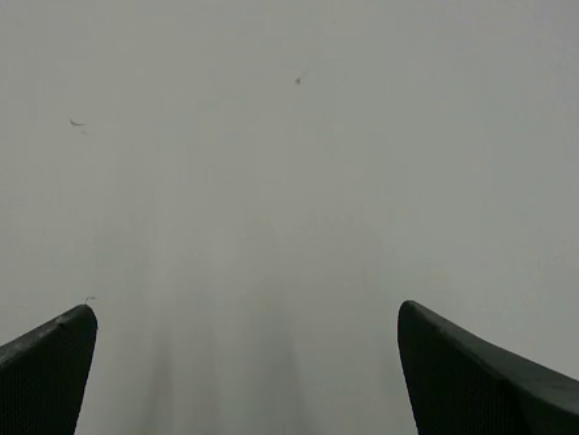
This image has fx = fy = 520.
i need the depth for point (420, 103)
12.2 inches.
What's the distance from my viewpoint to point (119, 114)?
11.6 inches.
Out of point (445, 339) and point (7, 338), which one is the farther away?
Point (7, 338).
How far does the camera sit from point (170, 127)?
11.4 inches.
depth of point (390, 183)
10.8 inches.
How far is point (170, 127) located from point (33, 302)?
4.8 inches.
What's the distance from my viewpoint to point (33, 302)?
8.9 inches.
